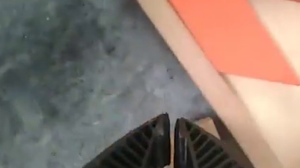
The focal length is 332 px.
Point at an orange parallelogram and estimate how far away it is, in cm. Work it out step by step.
Location: (227, 26)
Opposite edges: (199, 44), (253, 8)
Size in pixels = √((253 − 199)² + (44 − 8)²) = 65 px
Physical size ≈ 2.6 cm
Distance from the camera = focal length × physical size / size in pixels = 332 × 2.6 / 65 = 13.3 cm
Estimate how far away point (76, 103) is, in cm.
13.2
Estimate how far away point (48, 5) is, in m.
0.13
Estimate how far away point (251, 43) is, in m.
0.13
